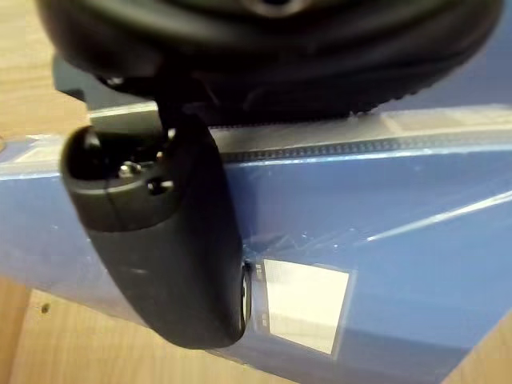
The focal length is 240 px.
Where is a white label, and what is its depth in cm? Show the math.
Position in the image: (305, 305)
Edge pixels: (267, 299), (340, 314)
Span in the image = √((340 - 267)² + (314 - 299)²) = 75 px
Physical span ≈ 3.4 cm
Depth = focal length · physical span / span in the image = 240 · 3.4 / 75 = 10.9 cm
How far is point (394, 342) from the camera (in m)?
0.12
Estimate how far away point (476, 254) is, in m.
0.07
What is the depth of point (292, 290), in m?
0.10
